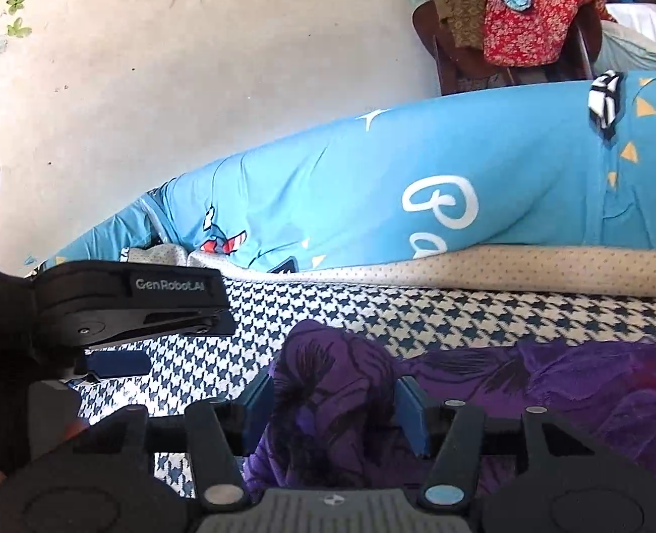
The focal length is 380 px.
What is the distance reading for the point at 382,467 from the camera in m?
0.193

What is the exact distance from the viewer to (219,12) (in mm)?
821

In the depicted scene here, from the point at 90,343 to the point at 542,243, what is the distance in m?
0.350

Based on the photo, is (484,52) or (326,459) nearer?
(326,459)

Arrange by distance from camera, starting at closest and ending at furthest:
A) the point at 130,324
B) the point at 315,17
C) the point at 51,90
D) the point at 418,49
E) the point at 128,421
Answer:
1. the point at 128,421
2. the point at 130,324
3. the point at 51,90
4. the point at 315,17
5. the point at 418,49

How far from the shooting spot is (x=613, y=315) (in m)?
0.237

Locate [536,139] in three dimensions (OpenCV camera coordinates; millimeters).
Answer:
(189, -119, 291)

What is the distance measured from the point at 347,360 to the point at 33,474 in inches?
7.21

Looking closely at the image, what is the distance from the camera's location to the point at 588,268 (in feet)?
0.872

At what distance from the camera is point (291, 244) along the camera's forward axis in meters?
0.498

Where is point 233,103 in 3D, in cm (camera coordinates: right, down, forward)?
(-24.6, -42.8, 89.6)

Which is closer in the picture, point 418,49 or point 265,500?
point 265,500

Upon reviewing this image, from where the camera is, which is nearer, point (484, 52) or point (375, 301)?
point (375, 301)

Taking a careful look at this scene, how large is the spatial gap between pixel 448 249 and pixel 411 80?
120.9 centimetres

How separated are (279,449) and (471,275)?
0.790 ft

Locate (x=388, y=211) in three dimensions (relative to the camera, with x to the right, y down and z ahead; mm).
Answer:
(64, -60, 399)

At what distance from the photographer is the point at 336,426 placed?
0.186 m

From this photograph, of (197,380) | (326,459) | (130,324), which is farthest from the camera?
(197,380)

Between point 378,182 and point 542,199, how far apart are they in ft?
0.579

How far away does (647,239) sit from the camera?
24.2cm

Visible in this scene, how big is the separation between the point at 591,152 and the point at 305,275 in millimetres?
354

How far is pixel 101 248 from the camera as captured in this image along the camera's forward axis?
0.612 meters

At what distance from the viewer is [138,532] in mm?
40
